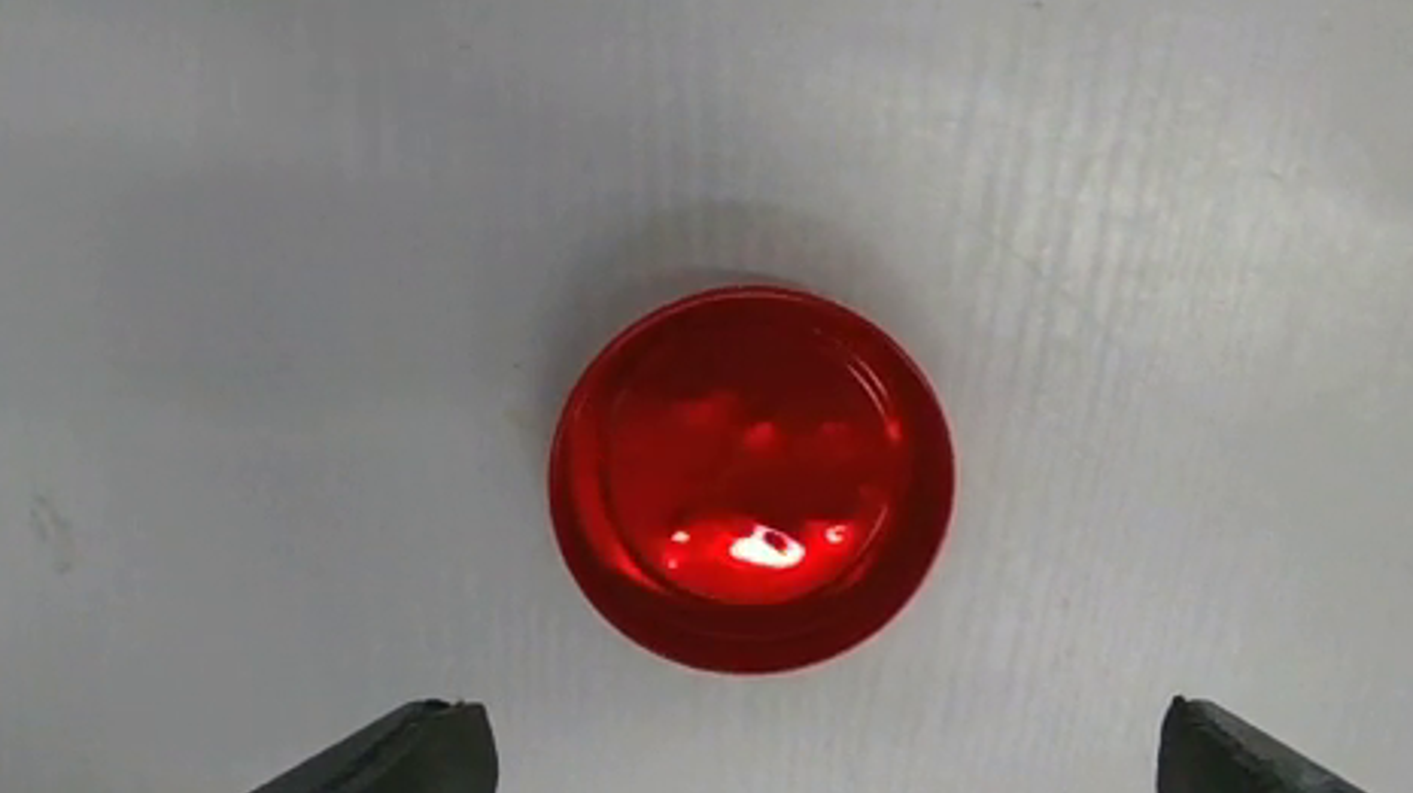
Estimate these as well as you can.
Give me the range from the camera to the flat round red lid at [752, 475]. It's roughly 22.1 centimetres from the lens.
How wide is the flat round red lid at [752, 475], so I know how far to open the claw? I'd say 6.8 centimetres.
